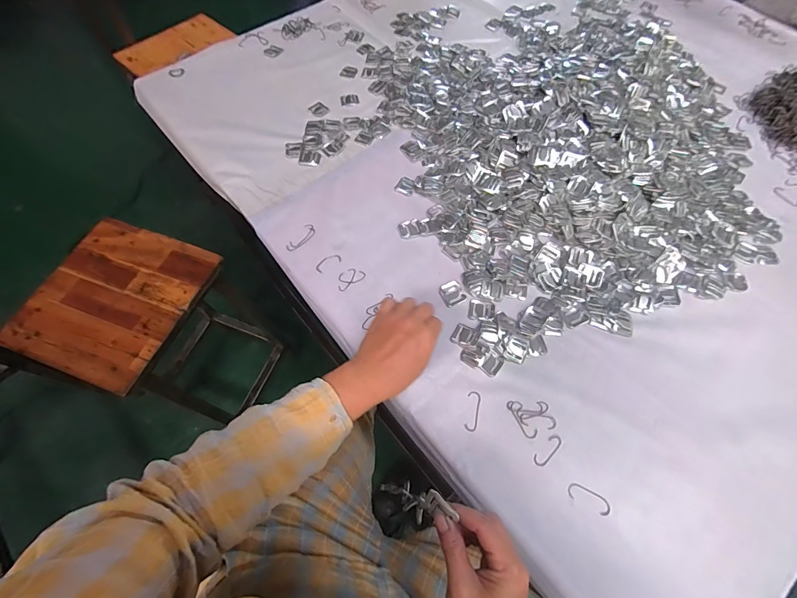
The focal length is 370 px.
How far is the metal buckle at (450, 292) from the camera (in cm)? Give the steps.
Edges: (446, 282), (457, 304)
Real span ≈ 3.4 cm
Apparent span = √((457 − 446)² + (304 − 282)²) = 25 px
Distance from the camera = focal length × real span ÷ apparent span = 370 × 3.4 ÷ 25 = 50.3 cm
